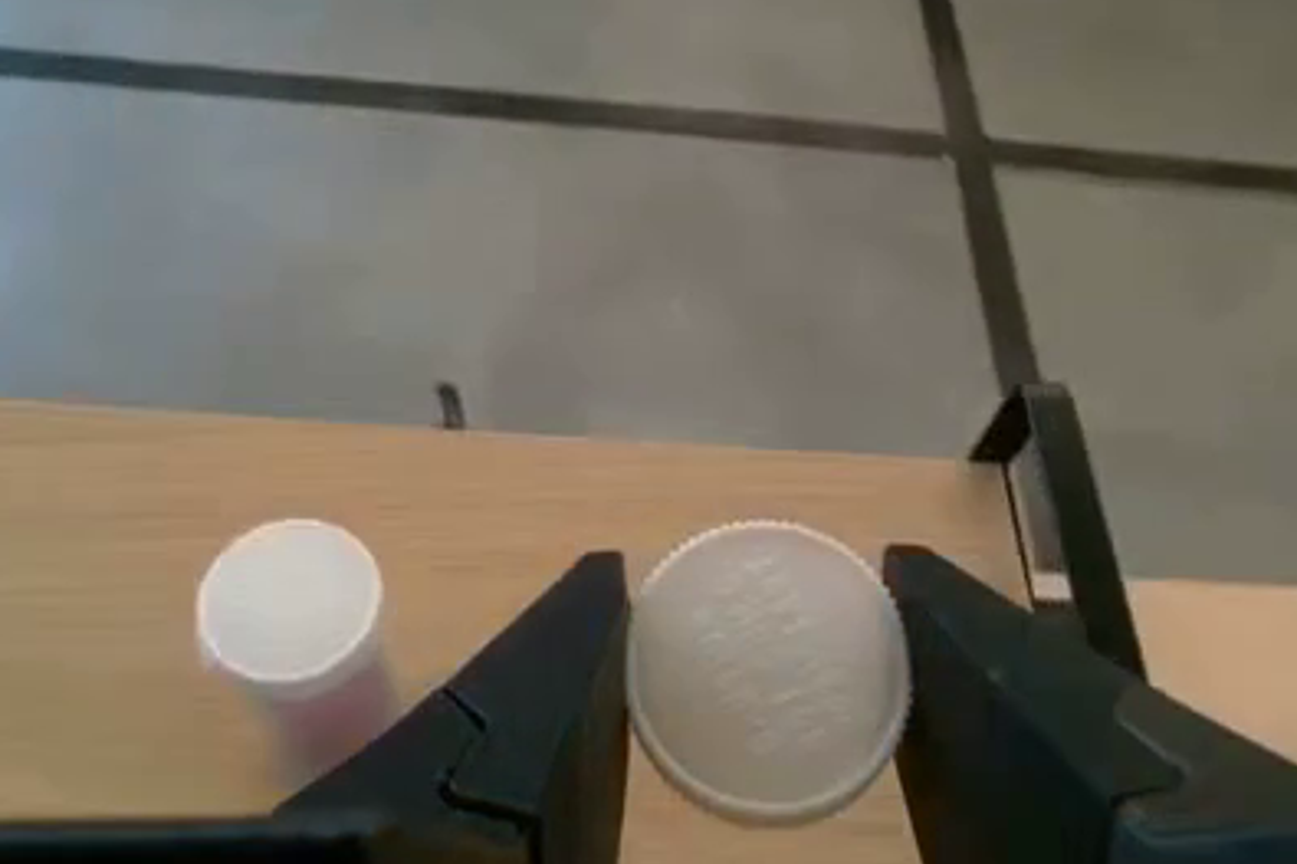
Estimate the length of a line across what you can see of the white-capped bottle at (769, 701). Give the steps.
Real span ≈ 2.6 cm
Edges: (769, 520), (769, 822)
Span in pixels = 822 − 520 = 302 px
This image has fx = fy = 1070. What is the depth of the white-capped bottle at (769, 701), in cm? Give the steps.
Depth = focal length × real span ÷ span in pixels = 1070 × 2.6 ÷ 302 = 9.2 cm
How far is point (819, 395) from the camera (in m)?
1.551
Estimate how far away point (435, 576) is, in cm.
22.7
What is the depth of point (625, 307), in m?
1.609
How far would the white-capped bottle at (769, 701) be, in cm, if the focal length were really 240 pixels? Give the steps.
Depth = focal length × real span ÷ span in pixels = 240 × 2.6 ÷ 302 = 2.1 cm
